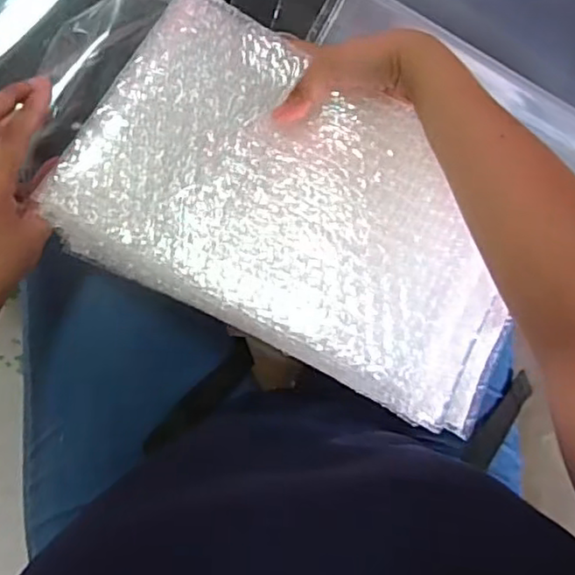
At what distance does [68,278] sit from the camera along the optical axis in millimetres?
515

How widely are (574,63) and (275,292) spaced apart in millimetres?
361

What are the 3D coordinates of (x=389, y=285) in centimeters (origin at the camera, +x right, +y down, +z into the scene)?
(6.4, -0.4, 40.8)

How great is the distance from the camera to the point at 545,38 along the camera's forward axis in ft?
1.800

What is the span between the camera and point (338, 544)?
0.284 m

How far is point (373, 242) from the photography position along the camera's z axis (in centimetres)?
41.7

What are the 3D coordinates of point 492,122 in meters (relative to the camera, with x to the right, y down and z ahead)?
(0.122, -0.100, 0.371)

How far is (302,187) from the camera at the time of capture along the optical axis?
1.404 feet

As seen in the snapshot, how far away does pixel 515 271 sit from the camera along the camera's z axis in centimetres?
35.2

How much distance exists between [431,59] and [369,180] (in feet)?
0.290

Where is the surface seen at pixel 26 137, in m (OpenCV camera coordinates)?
(-0.167, -0.099, 0.403)

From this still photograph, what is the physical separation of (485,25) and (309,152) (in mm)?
235

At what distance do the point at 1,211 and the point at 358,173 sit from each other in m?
0.235

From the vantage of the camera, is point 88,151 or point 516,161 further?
point 88,151

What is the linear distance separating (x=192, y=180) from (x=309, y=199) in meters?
0.080

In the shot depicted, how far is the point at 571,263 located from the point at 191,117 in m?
0.256

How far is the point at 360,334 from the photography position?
0.400 metres

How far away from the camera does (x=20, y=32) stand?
18.71 inches

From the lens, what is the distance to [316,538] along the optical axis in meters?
0.285

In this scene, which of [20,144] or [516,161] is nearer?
[516,161]
